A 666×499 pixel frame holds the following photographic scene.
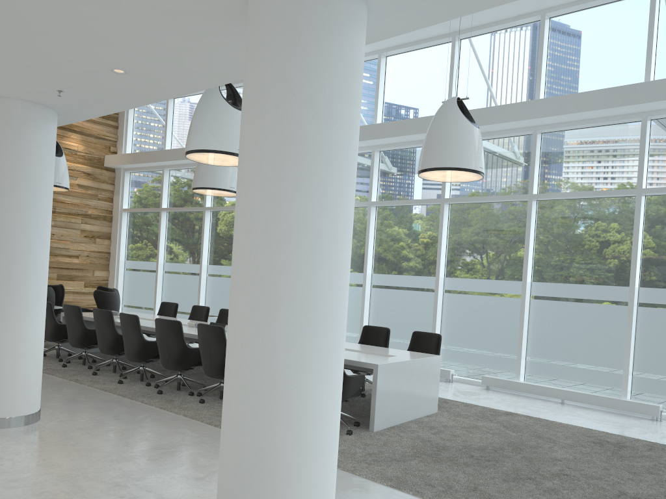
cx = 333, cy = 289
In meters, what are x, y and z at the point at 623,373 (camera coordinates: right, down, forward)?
(4.15, 1.20, 8.25)

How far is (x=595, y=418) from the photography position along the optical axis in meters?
7.71

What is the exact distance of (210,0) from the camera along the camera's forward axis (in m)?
3.20

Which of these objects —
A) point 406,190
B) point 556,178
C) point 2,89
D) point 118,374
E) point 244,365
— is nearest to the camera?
point 244,365

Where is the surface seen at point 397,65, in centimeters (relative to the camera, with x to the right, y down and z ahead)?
(124, -432, 1115)

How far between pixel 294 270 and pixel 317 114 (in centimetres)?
79

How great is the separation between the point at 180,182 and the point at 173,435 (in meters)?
10.3

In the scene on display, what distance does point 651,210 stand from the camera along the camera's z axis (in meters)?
8.23

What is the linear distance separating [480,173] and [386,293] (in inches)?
163

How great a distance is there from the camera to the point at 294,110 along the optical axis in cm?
288

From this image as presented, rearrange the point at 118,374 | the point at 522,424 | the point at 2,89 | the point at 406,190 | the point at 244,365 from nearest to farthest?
1. the point at 244,365
2. the point at 2,89
3. the point at 522,424
4. the point at 118,374
5. the point at 406,190

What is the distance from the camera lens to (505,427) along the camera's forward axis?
22.1 ft

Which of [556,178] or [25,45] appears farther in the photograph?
[556,178]

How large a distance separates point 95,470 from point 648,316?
292 inches

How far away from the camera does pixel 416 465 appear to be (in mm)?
5088

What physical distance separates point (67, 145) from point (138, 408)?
10.6 meters

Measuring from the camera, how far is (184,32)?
3.65 m

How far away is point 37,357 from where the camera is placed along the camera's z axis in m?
5.67

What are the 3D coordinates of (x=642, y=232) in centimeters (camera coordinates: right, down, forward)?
(446, -82, 830)

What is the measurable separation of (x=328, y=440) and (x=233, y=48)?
2.62m

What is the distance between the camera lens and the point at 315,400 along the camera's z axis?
2.95m

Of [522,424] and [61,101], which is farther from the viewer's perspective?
[522,424]

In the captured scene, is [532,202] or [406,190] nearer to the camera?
[532,202]
